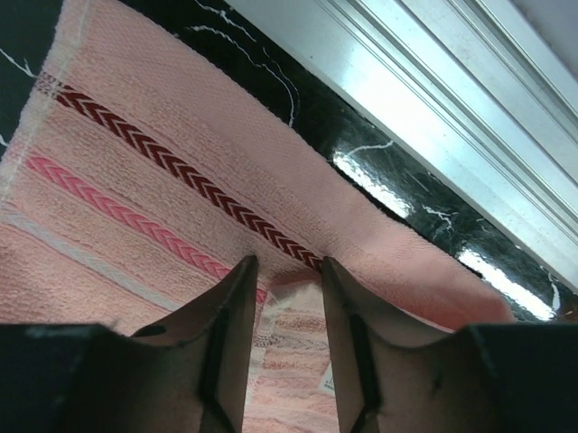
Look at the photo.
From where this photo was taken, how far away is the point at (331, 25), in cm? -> Approximately 11.3 centimetres
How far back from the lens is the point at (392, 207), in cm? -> Approximately 14.4 centimetres
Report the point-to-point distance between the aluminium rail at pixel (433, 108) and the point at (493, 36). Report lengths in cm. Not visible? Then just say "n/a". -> Approximately 2.9 centimetres
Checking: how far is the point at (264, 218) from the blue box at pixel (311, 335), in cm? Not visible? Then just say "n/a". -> n/a
